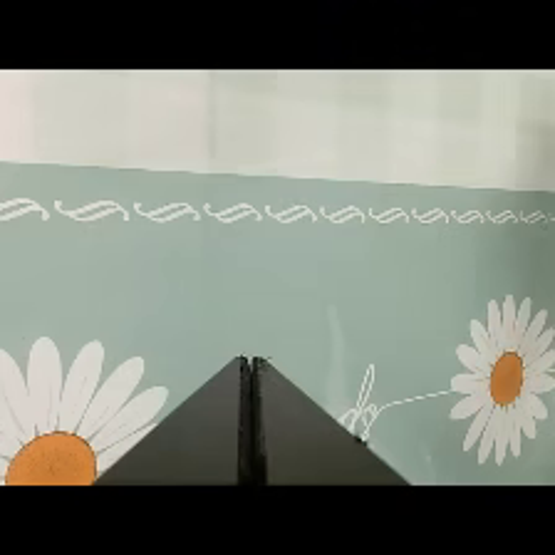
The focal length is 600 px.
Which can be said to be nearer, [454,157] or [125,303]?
[125,303]

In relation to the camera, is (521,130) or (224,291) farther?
(521,130)

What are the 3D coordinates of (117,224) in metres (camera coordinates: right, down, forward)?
(-0.061, -0.027, 0.258)

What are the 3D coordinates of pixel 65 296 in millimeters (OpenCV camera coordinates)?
(-81, 4, 249)

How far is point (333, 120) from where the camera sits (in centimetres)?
31.3

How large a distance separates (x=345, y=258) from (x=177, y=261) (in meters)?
0.10

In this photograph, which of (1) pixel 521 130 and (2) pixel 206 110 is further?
(1) pixel 521 130

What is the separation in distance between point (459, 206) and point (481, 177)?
28 millimetres

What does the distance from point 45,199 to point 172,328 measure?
3.14 inches

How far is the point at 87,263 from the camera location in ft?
0.83

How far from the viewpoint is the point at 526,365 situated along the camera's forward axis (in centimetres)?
42.6

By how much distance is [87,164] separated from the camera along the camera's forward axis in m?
0.25

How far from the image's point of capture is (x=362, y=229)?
0.33 m

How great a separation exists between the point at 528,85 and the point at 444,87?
8.2cm

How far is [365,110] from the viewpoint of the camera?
0.32 metres

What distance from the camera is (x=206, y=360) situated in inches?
11.30

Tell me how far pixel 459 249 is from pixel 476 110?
3.43 inches

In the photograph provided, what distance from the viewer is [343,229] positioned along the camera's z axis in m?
0.32

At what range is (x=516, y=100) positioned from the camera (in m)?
0.39

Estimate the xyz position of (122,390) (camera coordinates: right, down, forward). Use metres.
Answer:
(-0.061, 0.046, 0.266)

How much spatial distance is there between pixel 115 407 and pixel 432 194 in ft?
0.72
